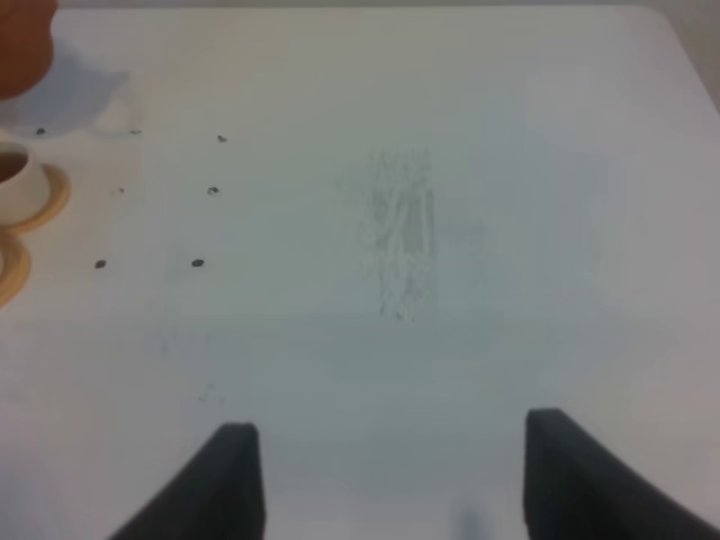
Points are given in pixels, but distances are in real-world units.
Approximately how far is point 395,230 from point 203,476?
392 millimetres

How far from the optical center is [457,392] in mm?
393

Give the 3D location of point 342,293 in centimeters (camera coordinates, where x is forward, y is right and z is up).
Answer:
(44.4, -1.0, -1.2)

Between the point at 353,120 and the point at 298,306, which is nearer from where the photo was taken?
the point at 298,306

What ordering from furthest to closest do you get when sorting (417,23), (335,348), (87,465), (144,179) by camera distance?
(417,23) → (144,179) → (335,348) → (87,465)

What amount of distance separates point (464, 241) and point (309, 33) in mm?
303

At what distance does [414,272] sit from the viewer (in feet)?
1.488

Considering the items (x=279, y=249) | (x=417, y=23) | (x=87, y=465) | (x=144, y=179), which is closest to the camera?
(x=87, y=465)

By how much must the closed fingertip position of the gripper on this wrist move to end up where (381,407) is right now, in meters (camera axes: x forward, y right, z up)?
(0.268, 0.009, -0.045)

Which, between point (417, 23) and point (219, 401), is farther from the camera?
point (417, 23)

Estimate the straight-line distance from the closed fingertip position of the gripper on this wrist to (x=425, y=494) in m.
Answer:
0.250

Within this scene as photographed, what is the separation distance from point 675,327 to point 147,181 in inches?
15.11

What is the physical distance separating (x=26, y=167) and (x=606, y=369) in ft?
1.342

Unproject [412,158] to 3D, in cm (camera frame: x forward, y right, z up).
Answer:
(53.1, 4.3, 9.1)

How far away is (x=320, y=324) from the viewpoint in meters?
0.427

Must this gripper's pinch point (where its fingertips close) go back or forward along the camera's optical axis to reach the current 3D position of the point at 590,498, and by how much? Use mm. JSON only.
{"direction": "back", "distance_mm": 32}

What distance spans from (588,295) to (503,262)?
0.190 feet

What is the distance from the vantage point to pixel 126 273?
461mm

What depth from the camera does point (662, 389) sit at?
1.278 ft

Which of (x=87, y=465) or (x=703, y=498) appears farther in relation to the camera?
(x=87, y=465)

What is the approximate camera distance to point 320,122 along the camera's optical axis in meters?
0.565

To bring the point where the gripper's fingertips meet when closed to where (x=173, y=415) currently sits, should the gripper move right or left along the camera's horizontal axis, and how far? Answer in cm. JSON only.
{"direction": "left", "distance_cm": 11.0}

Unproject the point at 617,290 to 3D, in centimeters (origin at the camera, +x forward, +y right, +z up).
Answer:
(43.8, 16.6, -1.0)

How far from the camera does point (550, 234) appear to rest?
0.472 meters

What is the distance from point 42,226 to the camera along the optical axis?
494 millimetres

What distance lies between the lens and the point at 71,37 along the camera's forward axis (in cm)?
66.2

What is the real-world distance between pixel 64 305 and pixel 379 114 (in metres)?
0.288
